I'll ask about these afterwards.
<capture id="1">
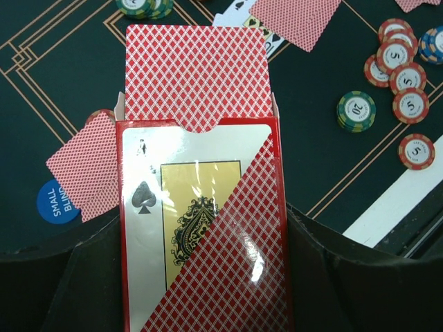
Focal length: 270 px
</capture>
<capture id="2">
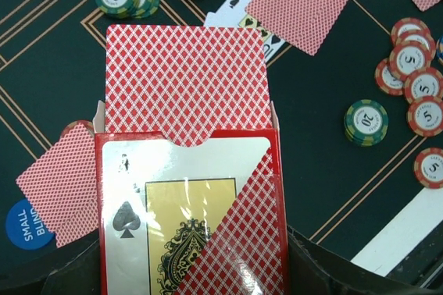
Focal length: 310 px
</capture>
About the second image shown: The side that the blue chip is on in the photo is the left.
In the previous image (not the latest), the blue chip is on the left.
